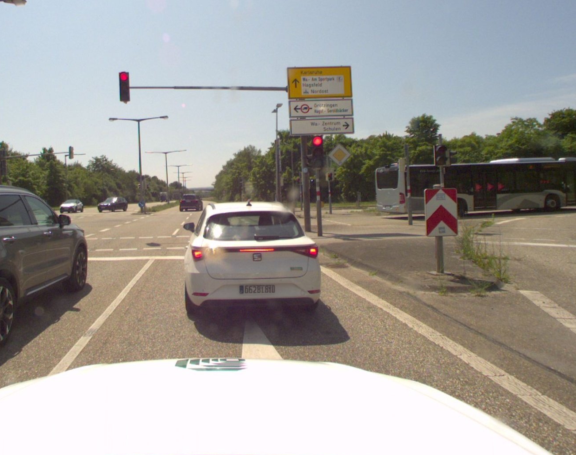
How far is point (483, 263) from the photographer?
8851 mm

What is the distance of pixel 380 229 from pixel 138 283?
12184 millimetres

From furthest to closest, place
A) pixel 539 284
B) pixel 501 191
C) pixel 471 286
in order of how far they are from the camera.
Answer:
1. pixel 501 191
2. pixel 539 284
3. pixel 471 286

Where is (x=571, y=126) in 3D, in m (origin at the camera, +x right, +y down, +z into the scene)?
(39.65, -14.84, 70.82)

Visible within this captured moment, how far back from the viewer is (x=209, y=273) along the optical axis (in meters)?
4.84

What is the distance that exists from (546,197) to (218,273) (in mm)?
26663

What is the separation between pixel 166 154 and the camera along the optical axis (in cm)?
6710

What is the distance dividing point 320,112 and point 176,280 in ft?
37.8

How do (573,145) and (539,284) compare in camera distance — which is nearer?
(539,284)

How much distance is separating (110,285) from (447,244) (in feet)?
28.5

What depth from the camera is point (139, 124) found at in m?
38.2

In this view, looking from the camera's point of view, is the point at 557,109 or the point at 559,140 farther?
the point at 557,109

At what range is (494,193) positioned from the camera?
84.2ft

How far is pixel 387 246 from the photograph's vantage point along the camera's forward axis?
11650 millimetres

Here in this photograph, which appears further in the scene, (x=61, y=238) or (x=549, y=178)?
(x=549, y=178)

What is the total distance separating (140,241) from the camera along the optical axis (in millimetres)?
14407

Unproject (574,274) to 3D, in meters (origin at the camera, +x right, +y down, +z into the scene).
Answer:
(4.71, 0.74, 8.54)

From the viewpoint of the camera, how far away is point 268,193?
6431 centimetres

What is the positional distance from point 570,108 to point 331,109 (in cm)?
6705

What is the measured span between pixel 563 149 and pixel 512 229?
52550 millimetres

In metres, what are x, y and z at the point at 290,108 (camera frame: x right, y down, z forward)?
(-0.07, -4.62, 16.98)

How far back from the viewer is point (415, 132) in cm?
6022

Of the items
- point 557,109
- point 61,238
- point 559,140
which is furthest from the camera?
point 557,109
